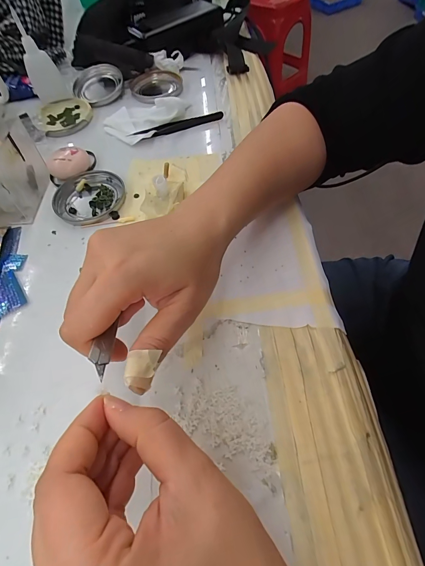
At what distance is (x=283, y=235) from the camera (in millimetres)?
298

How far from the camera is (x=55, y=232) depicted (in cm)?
32.3

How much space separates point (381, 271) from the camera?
0.46 metres

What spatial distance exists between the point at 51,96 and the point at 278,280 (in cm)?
46.8

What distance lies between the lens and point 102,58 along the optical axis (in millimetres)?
462

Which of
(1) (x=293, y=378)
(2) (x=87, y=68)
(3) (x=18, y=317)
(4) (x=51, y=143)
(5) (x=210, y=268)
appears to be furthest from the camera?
(2) (x=87, y=68)

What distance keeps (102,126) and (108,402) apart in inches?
15.73

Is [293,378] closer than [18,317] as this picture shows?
Yes

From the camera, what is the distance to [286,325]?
0.25 meters

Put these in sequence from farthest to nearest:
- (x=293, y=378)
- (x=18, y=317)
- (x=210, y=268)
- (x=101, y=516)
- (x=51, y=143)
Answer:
(x=51, y=143)
(x=18, y=317)
(x=293, y=378)
(x=210, y=268)
(x=101, y=516)

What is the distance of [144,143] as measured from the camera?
1.290ft

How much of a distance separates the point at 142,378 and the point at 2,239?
10.47 inches

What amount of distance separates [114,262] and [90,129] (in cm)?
35.2

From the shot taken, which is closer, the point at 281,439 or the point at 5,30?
the point at 281,439

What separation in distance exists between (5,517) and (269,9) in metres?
1.98

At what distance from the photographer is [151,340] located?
0.16 meters

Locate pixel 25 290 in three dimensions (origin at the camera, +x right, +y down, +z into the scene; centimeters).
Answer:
(-17.6, 0.7, 28.3)

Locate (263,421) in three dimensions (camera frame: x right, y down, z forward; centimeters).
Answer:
(3.6, 9.8, 21.4)

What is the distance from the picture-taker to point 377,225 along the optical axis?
1.23 m

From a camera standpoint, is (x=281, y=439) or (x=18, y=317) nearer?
(x=281, y=439)

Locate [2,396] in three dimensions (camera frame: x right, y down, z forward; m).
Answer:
(-0.164, 0.088, 0.235)

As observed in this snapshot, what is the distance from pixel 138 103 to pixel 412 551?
553 millimetres

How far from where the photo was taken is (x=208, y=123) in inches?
16.14
